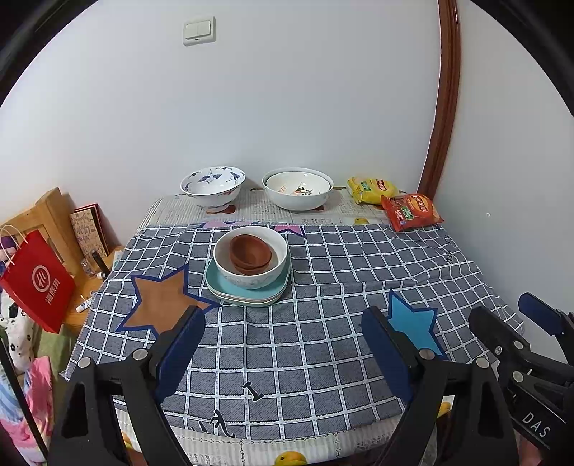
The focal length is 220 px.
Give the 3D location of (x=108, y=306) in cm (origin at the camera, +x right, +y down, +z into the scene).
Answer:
(-32.8, 10.6, 30.6)

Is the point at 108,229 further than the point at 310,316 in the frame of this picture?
Yes

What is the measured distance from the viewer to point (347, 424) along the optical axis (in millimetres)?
213

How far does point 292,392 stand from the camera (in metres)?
0.253

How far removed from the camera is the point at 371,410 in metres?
0.226

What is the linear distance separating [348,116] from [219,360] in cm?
70.4

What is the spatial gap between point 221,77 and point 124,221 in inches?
24.31

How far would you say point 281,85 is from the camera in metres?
0.496

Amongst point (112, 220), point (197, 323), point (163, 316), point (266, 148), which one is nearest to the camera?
point (197, 323)

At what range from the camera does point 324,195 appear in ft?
1.754

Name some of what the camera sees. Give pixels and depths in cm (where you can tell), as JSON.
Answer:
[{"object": "wide white bowl", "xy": [297, 190]}, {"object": "blue-patterned bowl", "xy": [213, 186], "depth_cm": 62.6}, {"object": "red paper bag", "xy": [38, 283]}]

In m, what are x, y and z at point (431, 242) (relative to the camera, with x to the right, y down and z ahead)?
(0.402, -0.019, 0.506)

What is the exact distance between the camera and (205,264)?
42.9 cm

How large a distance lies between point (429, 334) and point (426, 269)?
0.163 m

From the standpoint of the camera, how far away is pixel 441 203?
0.675m

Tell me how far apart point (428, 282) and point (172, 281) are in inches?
20.62

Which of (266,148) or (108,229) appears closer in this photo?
(266,148)

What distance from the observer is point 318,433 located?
0.207 meters
